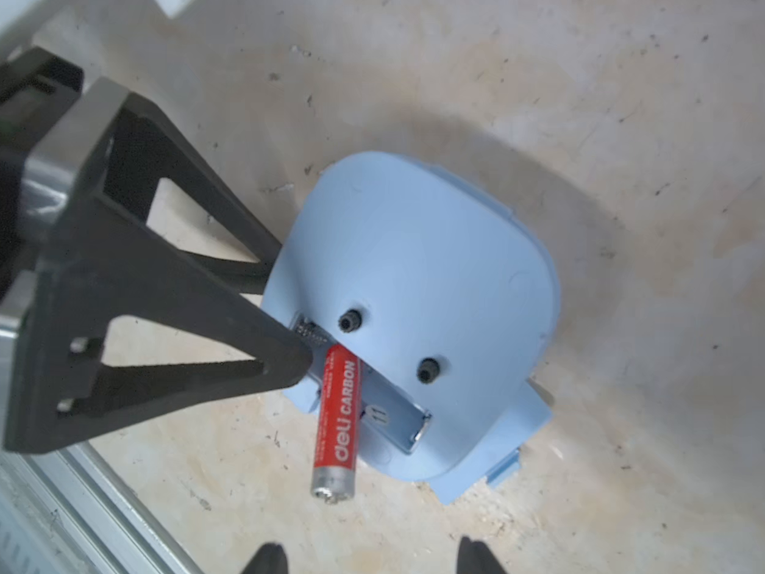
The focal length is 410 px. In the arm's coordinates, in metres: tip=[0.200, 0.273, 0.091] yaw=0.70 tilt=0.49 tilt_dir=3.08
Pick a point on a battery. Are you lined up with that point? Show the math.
Battery: at (338, 421)
Where the gripper would land: (423, 462)
Gap right in the picture ≈ -0.023 m
Gap up in the picture ≈ 0.014 m
Picture right, in the arm's axes = (cos(yaw), sin(yaw)) = (cos(0.70), sin(0.70)) = (0.765, 0.644)
Picture up, in the arm's axes = (-sin(yaw), cos(yaw)) = (-0.644, 0.765)
Move = gap right × picture right + gap up × picture up = -0.023 × (0.765, 0.644) + 0.014 × (-0.644, 0.765) = (-0.027, -0.004) m
Goal = tip + move = (0.200, 0.273) + (-0.027, -0.004) = (0.173, 0.269) m
Distance to move = √((-0.027)² + (-0.004)²) = 0.027 m
Lined up (within 0.02 m)? 0.027 ≥ 0.02, so no
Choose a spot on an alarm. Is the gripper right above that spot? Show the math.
Alarm: at (416, 255)
Where the gripper would land: (423, 462)
Gap right in the picture ≈ -0.002 m
Gap up in the picture ≈ 0.062 m
Picture right, in the arm's axes = (cos(yaw), sin(yaw)) = (cos(0.70), sin(0.70)) = (0.765, 0.644)
Picture up, in the arm's axes = (-sin(yaw), cos(yaw)) = (-0.644, 0.765)
Move = gap right × picture right + gap up × picture up = -0.002 × (0.765, 0.644) + 0.062 × (-0.644, 0.765) = (-0.041, 0.046) m
Goal = tip + move = (0.200, 0.273) + (-0.041, 0.046) = (0.159, 0.319) m
Distance to move = √((-0.041)² + 0.046²) = 0.062 m
Lined up (within 0.02 m)? 0.062 ≥ 0.02, so no
